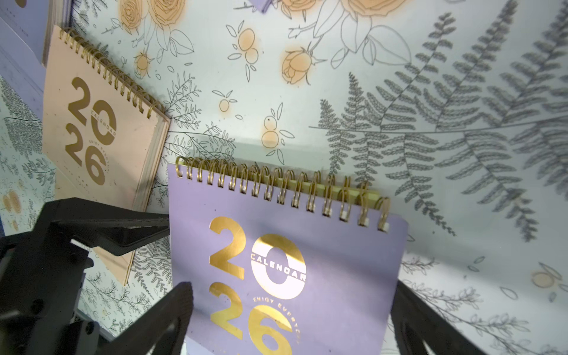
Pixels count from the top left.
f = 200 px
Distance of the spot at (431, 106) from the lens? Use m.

0.099m.

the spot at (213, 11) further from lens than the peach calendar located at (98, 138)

No.

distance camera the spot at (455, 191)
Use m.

0.101m.

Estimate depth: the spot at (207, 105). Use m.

0.149m.

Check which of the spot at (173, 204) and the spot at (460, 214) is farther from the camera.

The spot at (173, 204).

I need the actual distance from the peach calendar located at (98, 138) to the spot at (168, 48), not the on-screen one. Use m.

0.108m.

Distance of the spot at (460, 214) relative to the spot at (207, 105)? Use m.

0.170m.

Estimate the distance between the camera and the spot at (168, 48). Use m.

0.154m.

